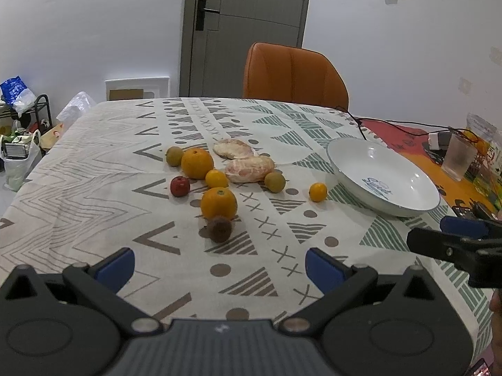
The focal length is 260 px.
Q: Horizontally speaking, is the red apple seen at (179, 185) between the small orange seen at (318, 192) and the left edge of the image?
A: yes
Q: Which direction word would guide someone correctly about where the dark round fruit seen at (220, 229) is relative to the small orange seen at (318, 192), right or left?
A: left
